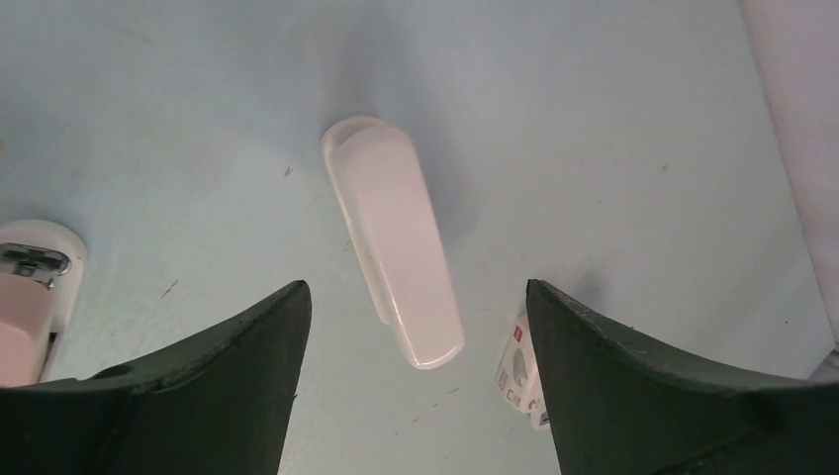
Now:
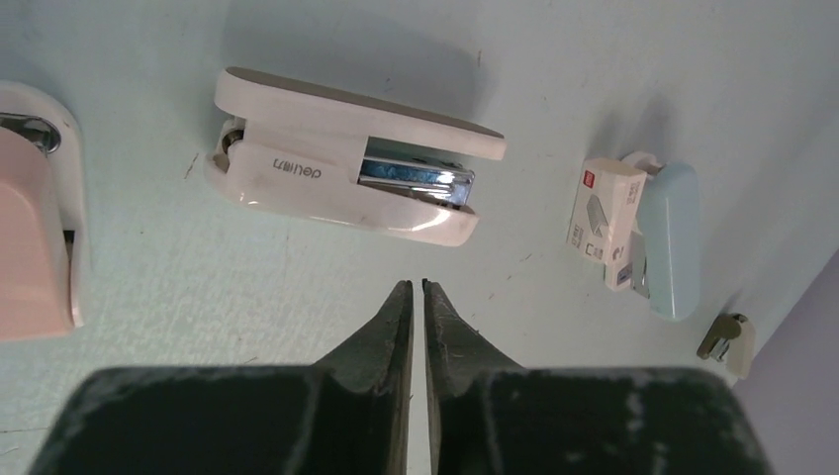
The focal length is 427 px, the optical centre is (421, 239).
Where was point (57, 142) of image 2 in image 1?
[68, 268]
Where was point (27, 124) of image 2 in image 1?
[47, 254]
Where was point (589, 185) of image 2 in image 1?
[517, 339]
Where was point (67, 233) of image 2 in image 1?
[52, 334]
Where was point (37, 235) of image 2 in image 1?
[26, 359]
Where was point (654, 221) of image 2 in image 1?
hidden
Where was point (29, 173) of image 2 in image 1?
[37, 316]
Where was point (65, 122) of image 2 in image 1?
[78, 256]
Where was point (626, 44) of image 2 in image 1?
[562, 232]
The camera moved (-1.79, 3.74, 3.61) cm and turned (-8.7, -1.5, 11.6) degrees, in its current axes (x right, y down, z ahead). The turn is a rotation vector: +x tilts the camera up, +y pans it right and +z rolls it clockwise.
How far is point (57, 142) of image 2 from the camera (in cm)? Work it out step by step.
In image 1: (68, 268)
Lens distortion: small
Without the rotation = (68, 268) rotated by (8.7, 1.5, -11.6) degrees = (96, 271)
Shift in y = 271 - 142 = 129 px
Pixels from centre = 271 - 239 = 32 px
Depth = (focal length × move down - pixels from centre × move ahead) / shift = (427 × 3.74 - 32 × 3.61) / 129 = (1596.98 - 115.52) / 129 = 1481.46 / 129 = 11.5 cm
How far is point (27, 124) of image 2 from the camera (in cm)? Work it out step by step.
In image 1: (47, 254)
Lens distortion: small
Without the rotation = (47, 254) rotated by (8.7, 1.5, -11.6) degrees = (73, 262)
Shift in y = 262 - 124 = 138 px
Pixels from centre = 262 - 239 = 23 px
Depth = (focal length × move down - pixels from centre × move ahead) / shift = (427 × 3.74 - 23 × 3.61) / 138 = (1596.98 - 83.03) / 138 = 1513.95 / 138 = 11.0 cm
